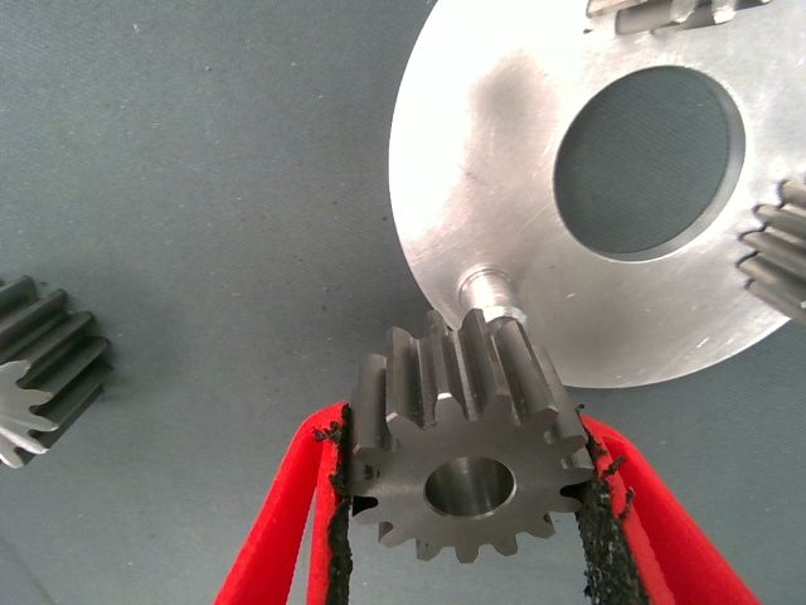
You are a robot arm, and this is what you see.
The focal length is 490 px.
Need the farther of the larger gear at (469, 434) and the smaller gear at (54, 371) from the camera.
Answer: the smaller gear
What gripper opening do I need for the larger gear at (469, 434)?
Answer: 3.7 cm
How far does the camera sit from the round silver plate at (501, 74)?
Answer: 12.1 cm
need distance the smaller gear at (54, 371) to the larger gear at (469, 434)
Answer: 12.7 cm
